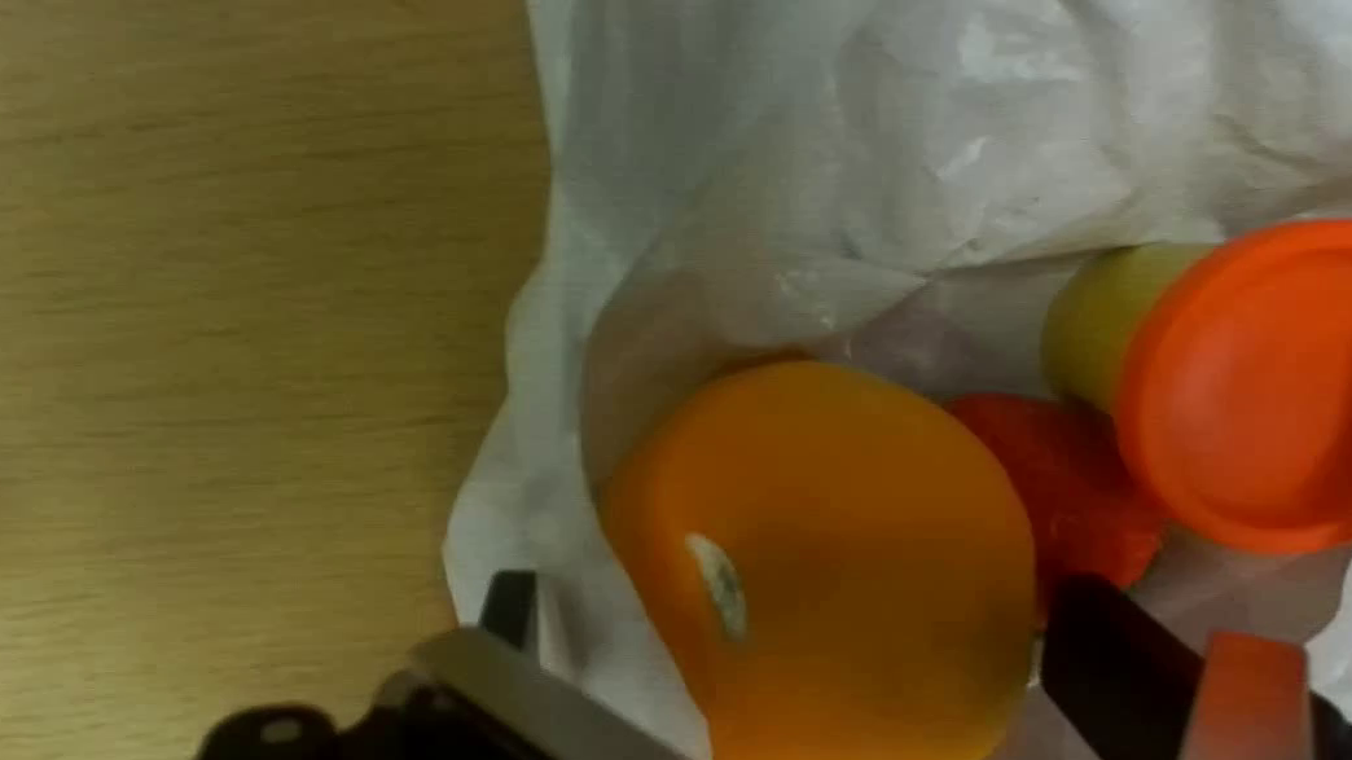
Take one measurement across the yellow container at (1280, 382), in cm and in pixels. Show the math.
Actual span ≈ 4.8 cm
Edge pixels: (1241, 236), (1241, 547)
Span in the image = 547 - 236 = 311 px
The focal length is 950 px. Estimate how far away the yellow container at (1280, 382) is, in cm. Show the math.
Distance = focal length · actual span / span in the image = 950 · 4.8 / 311 = 14.7 cm
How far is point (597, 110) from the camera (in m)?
0.18
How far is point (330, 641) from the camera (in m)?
0.23
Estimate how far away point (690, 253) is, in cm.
17.4
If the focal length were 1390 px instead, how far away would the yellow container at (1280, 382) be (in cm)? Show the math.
Distance = focal length · actual span / span in the image = 1390 · 4.8 / 311 = 21.5 cm
